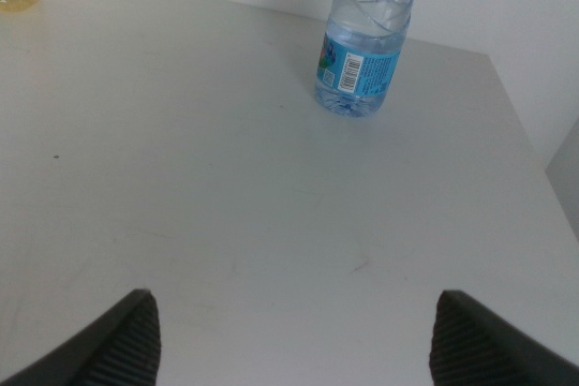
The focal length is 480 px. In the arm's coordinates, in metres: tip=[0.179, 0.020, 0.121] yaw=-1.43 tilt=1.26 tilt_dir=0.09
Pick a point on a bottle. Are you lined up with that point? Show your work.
Bottle: pixel (367, 26)
Spot straight below the gripper: below the picture
Gap right in the picture ≈ 0.068 m
Gap up in the picture ≈ 0.302 m
Picture right, in the arm's axes = (cos(yaw), sin(yaw)) = (cos(-1.43), sin(-1.43)) = (0.140, -0.990)
Picture up, in the arm's axes = (-sin(yaw), cos(yaw)) = (0.990, 0.140)
Move = gap right × picture right + gap up × picture up = 0.068 × (0.140, -0.990) + 0.302 × (0.990, 0.140) = (0.308, -0.025) m
Target = tip + move = (0.179, 0.020) + (0.308, -0.025) = (0.487, -0.005) m
Length of the move = √(0.308² + (-0.025)²) = 0.309 m
Lined up (within 0.02 m)? 0.309 ≥ 0.02, so no
